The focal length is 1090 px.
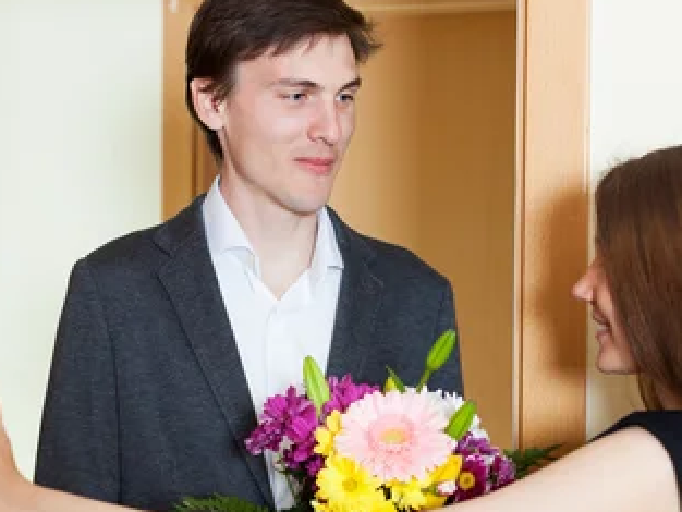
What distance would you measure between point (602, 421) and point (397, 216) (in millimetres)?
1649

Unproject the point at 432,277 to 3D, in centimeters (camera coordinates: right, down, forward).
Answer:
(12, 3, 149)

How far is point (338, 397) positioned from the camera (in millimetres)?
1036

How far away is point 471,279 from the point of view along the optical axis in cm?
293

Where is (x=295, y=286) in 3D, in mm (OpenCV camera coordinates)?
(-61, 41, 1457)

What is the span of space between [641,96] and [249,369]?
590mm

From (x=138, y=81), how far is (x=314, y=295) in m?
1.74

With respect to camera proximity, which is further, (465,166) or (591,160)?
(465,166)

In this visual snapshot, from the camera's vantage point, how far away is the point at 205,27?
4.84 ft

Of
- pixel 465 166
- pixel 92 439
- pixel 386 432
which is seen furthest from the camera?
pixel 465 166

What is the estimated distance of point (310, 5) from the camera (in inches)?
56.4

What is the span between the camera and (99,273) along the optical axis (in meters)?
1.33

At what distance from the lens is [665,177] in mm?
1015

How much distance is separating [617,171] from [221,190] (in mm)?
608

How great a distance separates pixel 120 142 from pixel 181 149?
184 mm

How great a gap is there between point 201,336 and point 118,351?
4.0 inches

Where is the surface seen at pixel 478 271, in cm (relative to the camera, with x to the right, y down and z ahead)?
(36, 4, 293)

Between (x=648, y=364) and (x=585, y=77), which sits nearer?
(x=648, y=364)

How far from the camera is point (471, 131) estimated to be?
2.96 m

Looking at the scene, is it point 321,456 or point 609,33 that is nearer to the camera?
point 321,456

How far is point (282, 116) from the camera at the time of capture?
1.43m

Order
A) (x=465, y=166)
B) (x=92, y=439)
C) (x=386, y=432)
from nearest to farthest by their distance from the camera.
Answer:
(x=386, y=432)
(x=92, y=439)
(x=465, y=166)

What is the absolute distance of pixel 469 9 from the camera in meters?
2.88
